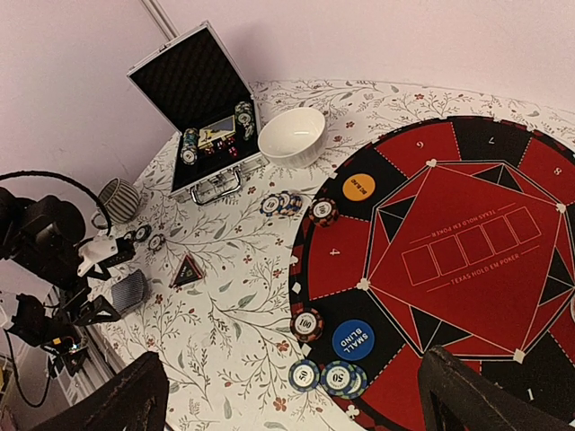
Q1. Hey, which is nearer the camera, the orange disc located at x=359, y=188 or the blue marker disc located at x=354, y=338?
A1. It looks like the blue marker disc is nearer.

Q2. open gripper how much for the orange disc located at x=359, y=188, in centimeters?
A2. It's about 4.8 centimeters across.

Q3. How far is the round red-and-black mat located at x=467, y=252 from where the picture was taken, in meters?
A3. Close to 0.324 meters.

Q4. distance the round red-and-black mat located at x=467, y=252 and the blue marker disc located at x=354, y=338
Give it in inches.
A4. Around 6.7 inches.

